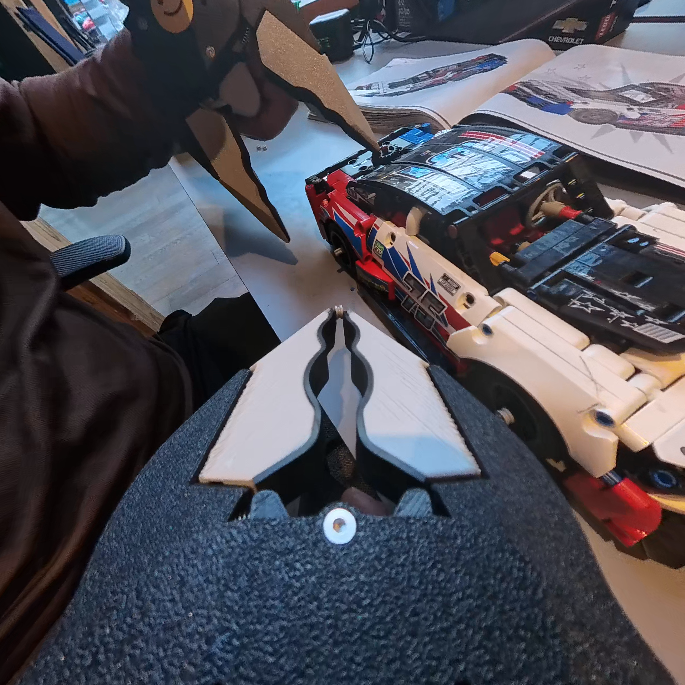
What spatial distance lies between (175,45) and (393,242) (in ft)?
0.61

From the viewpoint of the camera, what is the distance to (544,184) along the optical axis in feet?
0.45

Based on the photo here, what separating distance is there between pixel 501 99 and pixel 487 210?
24.5cm

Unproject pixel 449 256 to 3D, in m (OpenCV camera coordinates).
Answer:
(0.055, -0.044, 0.147)

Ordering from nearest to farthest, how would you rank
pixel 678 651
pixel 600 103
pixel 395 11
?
1. pixel 678 651
2. pixel 600 103
3. pixel 395 11

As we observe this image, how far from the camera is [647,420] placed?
0.09 m

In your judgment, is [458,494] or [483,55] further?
[483,55]

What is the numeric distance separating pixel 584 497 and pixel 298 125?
54.2cm

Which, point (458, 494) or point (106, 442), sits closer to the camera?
point (458, 494)

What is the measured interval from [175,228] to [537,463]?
7.447ft

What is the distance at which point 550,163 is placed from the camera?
139 mm

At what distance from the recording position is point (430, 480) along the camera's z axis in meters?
0.06

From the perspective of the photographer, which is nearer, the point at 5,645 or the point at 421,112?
the point at 5,645

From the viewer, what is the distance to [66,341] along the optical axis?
0.23 m

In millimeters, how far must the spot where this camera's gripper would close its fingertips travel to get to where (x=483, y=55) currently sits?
448

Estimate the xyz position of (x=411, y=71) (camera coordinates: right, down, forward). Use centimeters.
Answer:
(10.2, -40.1, 42.6)

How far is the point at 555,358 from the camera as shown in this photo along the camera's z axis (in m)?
0.11

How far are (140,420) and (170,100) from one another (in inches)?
9.22

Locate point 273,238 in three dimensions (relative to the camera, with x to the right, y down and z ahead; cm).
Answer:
(-7.0, -10.5, 29.1)

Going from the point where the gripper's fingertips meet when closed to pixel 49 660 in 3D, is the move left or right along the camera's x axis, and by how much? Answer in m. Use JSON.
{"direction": "left", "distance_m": 0.041}

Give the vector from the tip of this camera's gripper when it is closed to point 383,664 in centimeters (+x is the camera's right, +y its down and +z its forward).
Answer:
(0.6, 5.6, -11.5)

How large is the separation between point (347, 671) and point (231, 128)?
0.859 feet

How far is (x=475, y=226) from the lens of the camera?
133 mm

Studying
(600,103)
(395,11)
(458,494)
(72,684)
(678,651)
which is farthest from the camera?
(395,11)

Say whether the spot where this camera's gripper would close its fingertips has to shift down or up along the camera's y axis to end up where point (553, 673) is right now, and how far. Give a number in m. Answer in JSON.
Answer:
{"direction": "down", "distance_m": 0.057}

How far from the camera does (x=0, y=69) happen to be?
353.5cm

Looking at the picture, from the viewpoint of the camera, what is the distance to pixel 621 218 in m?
0.14
